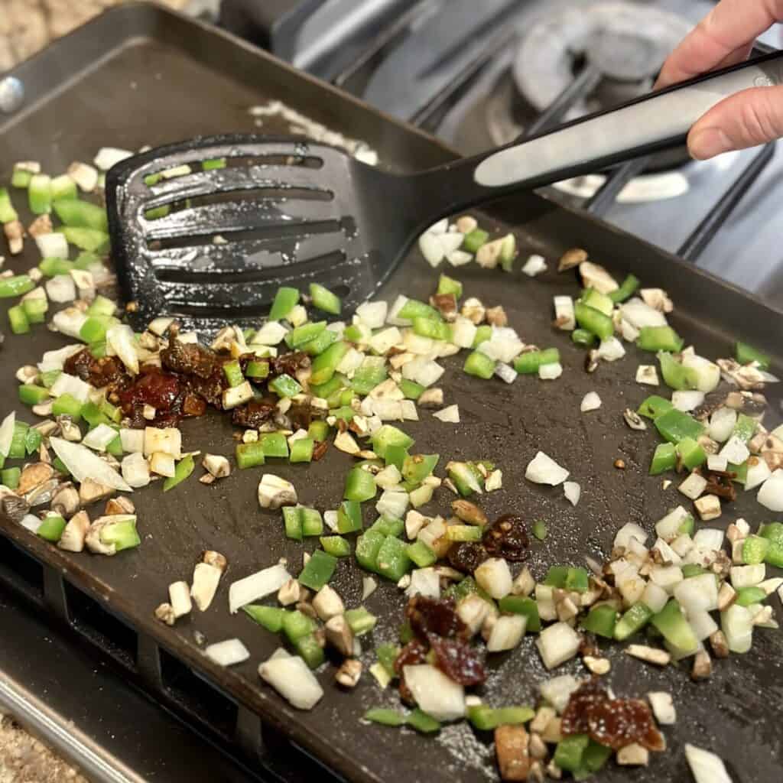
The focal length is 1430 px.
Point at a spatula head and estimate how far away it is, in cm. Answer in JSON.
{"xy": [245, 227], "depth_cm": 53.1}
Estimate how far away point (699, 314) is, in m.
0.537
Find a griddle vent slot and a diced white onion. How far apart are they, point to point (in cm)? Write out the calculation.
Griddle vent slot: at (198, 696), depth: about 45.3 cm
Diced white onion: at (87, 464), depth: about 48.1 cm
Difference in the image plane: about 8.3 cm
Depth difference = 48.1 - 45.3 = 2.8 cm
Total distance = sqrt(difference in the image plane^2 + depth difference^2) = sqrt(8.3^2 + 2.8^2) = 8.8 cm
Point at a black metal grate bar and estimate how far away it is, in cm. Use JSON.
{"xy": [726, 206], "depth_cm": 54.7}
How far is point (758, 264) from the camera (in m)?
0.568
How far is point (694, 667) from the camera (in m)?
0.450
